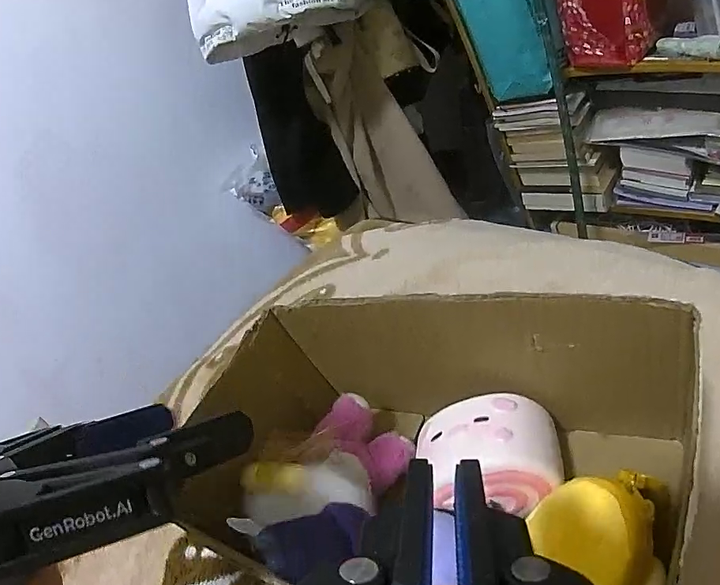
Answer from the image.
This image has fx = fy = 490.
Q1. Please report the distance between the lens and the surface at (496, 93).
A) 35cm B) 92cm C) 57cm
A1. B) 92cm

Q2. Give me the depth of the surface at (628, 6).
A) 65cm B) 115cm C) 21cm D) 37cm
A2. A) 65cm

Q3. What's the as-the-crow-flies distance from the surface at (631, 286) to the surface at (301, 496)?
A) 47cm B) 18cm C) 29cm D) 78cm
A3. C) 29cm

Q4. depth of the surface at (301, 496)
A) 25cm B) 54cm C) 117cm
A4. A) 25cm

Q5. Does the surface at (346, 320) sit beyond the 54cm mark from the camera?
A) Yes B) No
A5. B) No

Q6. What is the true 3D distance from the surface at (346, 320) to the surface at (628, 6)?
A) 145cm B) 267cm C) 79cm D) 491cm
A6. C) 79cm

